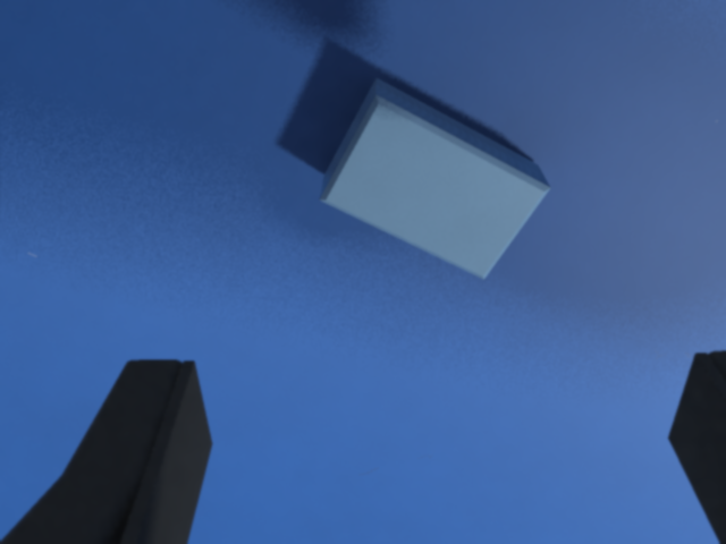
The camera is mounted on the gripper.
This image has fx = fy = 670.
farther of point (565, 518) and point (359, 320): point (565, 518)
farther of point (346, 137) and point (2, 418): point (2, 418)
spatial distance the block at (432, 180) to point (346, 137) (mm): 25
point (340, 200) z-depth (mm): 163
spatial distance point (2, 418) to point (359, 320) (mm): 126
spatial distance point (565, 518) to point (307, 207) (mm): 151
point (423, 68) to point (340, 200) dist (mm): 38
